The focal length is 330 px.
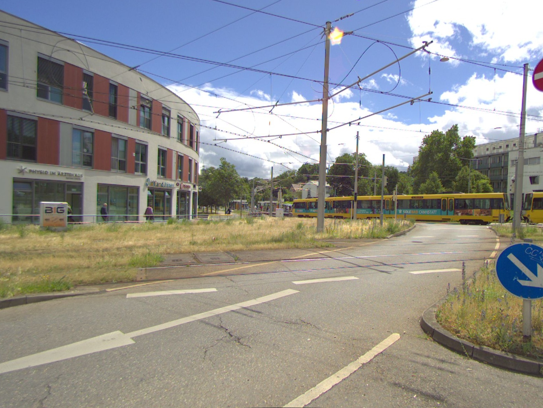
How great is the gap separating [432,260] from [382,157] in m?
11.5

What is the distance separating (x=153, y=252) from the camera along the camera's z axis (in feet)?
30.1

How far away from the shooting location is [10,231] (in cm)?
1515

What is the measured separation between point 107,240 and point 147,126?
2143cm

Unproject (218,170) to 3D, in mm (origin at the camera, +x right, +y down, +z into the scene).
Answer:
(-7287, -4354, 46462)

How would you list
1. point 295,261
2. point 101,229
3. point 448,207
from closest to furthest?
point 295,261
point 101,229
point 448,207

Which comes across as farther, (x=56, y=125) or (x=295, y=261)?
(x=56, y=125)

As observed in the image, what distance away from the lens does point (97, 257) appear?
8984mm

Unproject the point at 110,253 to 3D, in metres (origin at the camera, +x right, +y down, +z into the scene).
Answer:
(-4.62, 1.37, 9.82)

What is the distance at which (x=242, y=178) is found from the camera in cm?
4710

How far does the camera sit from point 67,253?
381 inches

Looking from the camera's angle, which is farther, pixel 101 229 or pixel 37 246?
pixel 101 229

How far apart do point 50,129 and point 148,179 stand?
9307 mm

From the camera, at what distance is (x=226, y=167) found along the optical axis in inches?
1811

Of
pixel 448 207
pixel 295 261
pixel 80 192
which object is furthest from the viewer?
pixel 448 207

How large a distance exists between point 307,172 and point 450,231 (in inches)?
950

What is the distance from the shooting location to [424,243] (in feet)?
42.0

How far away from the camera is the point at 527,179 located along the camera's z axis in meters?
64.4

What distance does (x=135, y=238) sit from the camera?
13.2 m

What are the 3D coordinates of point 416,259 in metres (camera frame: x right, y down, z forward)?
(4.09, 1.50, 9.25)

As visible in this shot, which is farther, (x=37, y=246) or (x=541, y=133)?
(x=541, y=133)

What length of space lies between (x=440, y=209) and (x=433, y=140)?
148ft

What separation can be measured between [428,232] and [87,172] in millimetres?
23852
